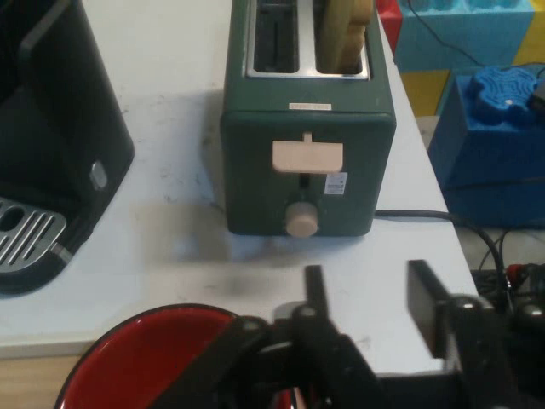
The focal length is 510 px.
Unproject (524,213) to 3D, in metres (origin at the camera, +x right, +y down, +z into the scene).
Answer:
(0.528, 0.020, 1.090)

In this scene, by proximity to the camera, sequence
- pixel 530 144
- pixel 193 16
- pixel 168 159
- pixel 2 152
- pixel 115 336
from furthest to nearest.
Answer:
pixel 530 144, pixel 193 16, pixel 168 159, pixel 2 152, pixel 115 336

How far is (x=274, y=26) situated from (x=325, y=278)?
242 mm

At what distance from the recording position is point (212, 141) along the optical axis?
21.88 inches

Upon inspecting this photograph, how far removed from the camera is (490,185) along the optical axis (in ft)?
3.343

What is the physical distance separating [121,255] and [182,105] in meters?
0.205

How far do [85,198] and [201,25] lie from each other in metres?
0.326

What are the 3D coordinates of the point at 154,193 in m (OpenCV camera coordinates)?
(-0.117, -0.010, 0.510)

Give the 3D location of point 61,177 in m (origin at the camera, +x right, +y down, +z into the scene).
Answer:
(-0.180, -0.022, 0.442)

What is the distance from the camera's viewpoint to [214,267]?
18.14 inches

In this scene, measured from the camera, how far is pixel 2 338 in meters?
0.416

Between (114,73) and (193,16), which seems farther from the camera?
(193,16)

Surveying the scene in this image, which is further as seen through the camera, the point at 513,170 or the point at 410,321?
the point at 513,170

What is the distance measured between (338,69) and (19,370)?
34.0cm

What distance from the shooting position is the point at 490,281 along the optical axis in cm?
81.9

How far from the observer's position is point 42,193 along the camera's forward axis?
0.466 m

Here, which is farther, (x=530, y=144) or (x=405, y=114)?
(x=530, y=144)

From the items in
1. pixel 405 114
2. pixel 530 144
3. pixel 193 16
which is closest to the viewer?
pixel 405 114

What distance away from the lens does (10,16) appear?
38.6 cm

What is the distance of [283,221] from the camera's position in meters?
0.454

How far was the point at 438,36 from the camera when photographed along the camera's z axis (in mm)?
1164

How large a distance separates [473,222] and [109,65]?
2.717 ft

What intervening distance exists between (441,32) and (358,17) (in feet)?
2.886
